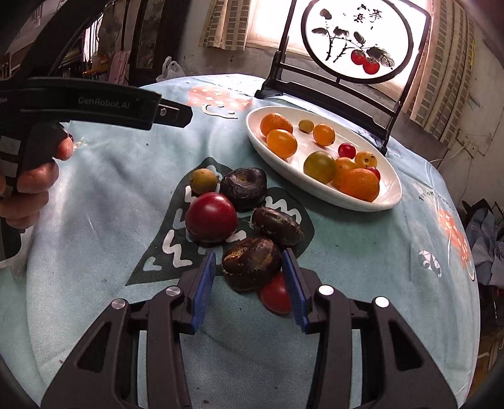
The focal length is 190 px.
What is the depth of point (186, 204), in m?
0.175
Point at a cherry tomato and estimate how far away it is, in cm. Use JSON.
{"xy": [273, 294], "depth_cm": 11.2}
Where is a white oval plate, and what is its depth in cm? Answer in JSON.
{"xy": [291, 168], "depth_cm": 17.7}
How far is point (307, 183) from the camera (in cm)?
17.4
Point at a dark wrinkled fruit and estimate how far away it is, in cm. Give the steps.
Location: (251, 264)
Edge pixels: (238, 243), (265, 283)
Span in the image = √((265 - 238)² + (283 - 243)²) = 48 px
Real span ≈ 3.1 cm
Distance = focal length · real span / span in the image = 190 · 3.1 / 48 = 12.3 cm
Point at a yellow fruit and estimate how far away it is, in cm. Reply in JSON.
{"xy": [364, 159], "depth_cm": 25.9}
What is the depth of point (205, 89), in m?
0.391
